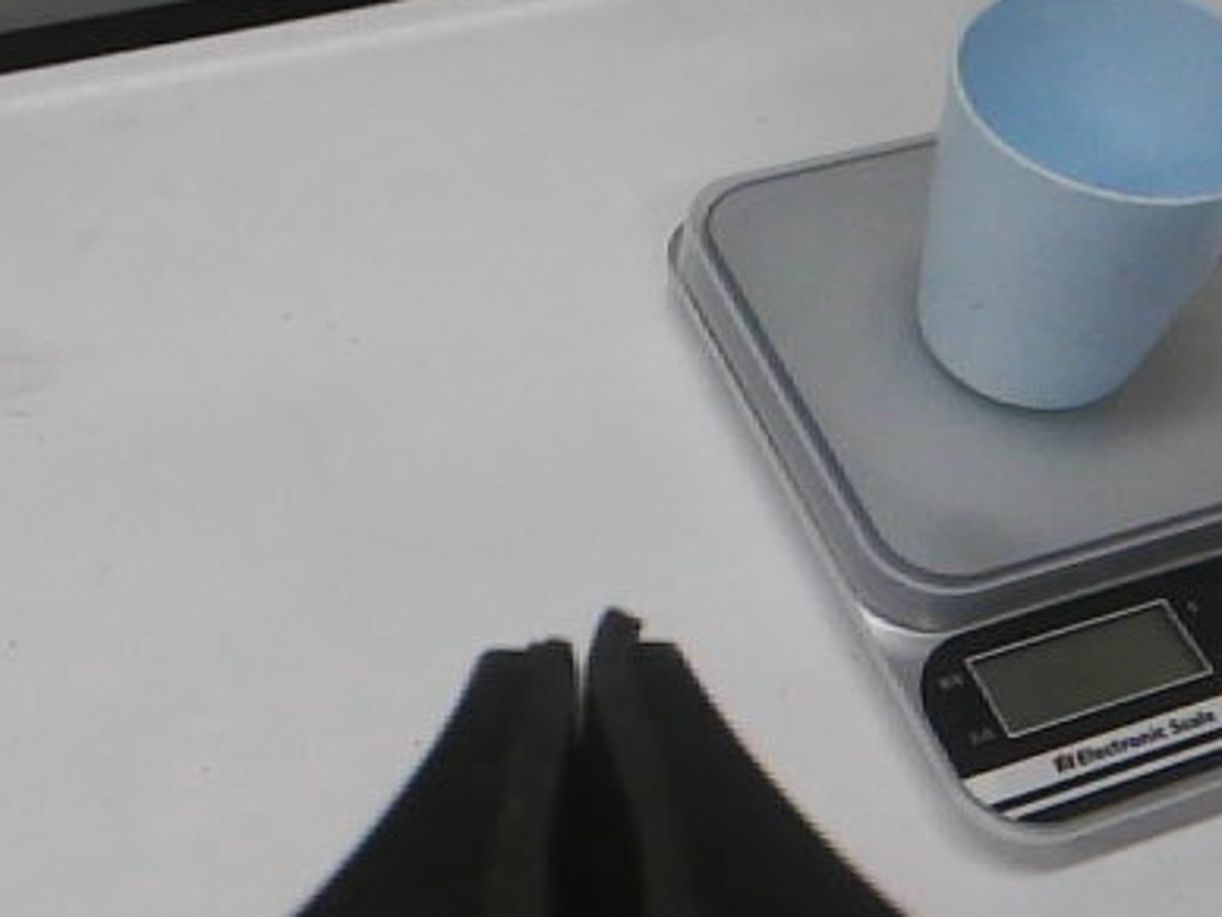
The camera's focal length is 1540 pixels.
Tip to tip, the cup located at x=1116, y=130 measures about 10.0cm.
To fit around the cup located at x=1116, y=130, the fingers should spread 7.0cm.
